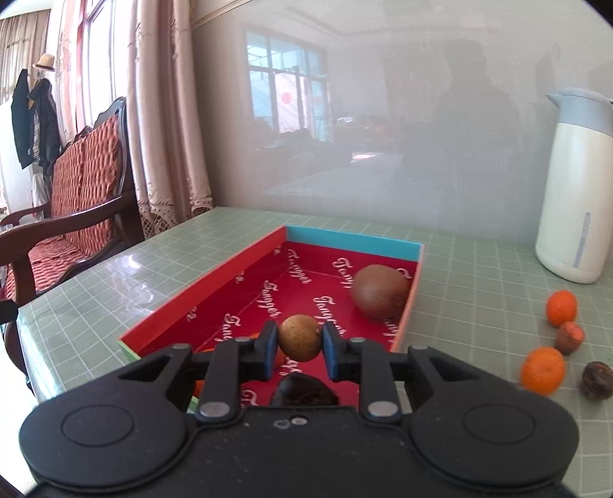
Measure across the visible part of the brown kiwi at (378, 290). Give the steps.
True span ≈ 4.9 cm
Opposite edges: (370, 317), (387, 266)
Apparent span = √((387 − 370)² + (317 − 266)²) = 54 px
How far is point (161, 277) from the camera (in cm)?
36.4
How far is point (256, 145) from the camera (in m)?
0.607
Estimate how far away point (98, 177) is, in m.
0.780
